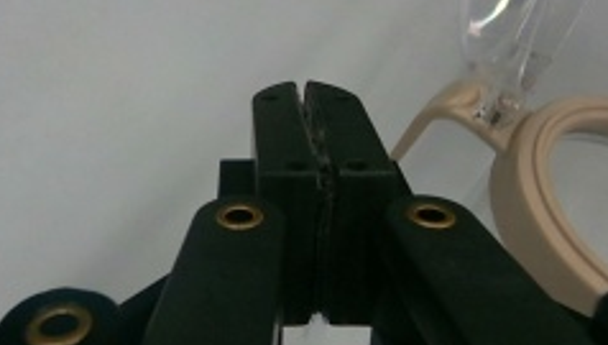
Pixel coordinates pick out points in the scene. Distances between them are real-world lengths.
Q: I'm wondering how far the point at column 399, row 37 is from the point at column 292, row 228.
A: 26.8 cm
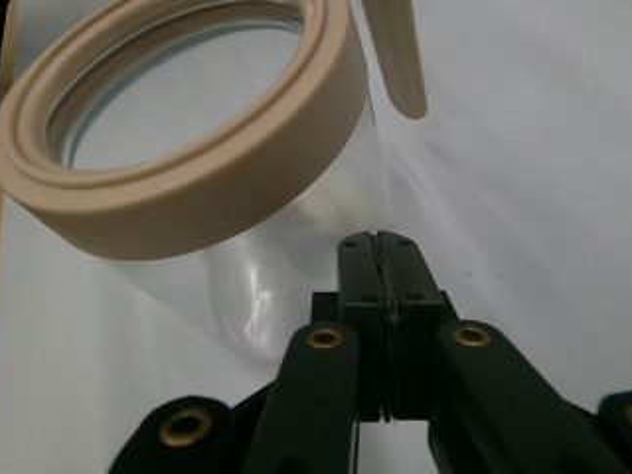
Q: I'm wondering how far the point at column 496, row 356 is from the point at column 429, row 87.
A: 16.1 cm
